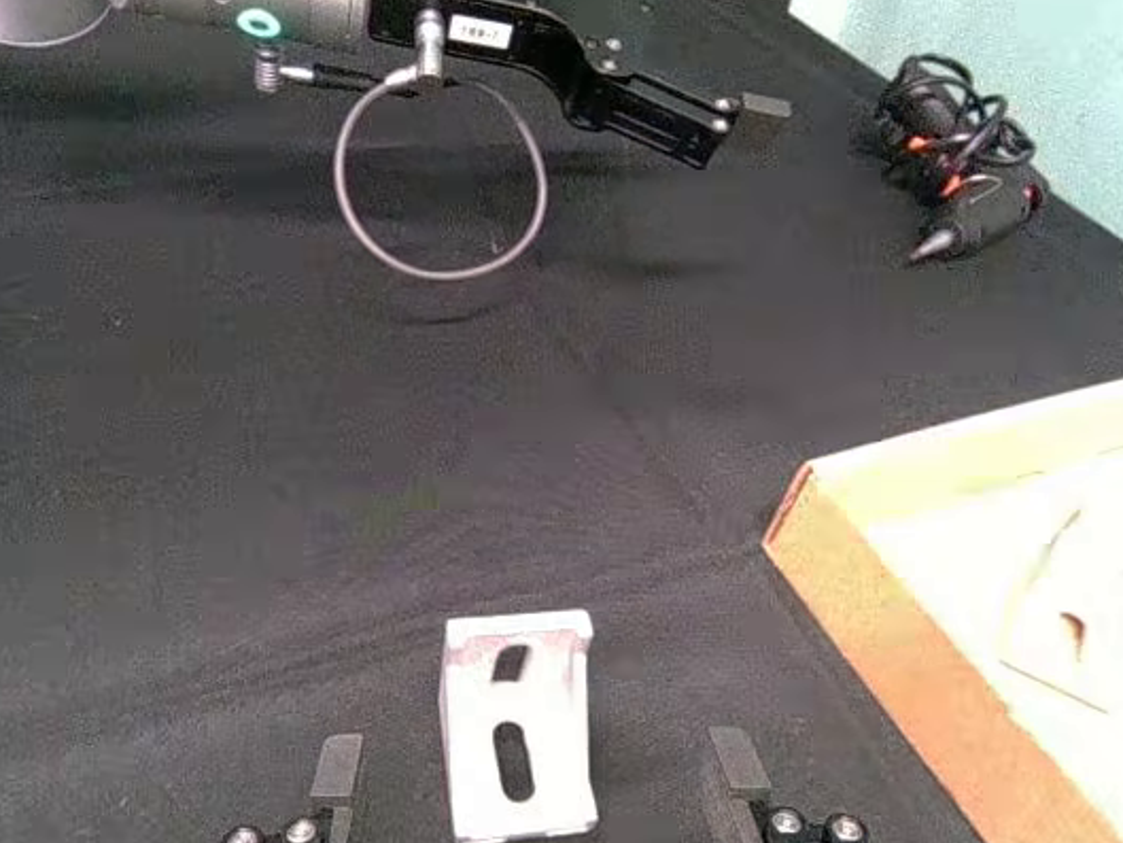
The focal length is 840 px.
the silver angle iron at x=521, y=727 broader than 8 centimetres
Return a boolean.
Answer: False
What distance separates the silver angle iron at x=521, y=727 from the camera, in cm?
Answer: 22.0
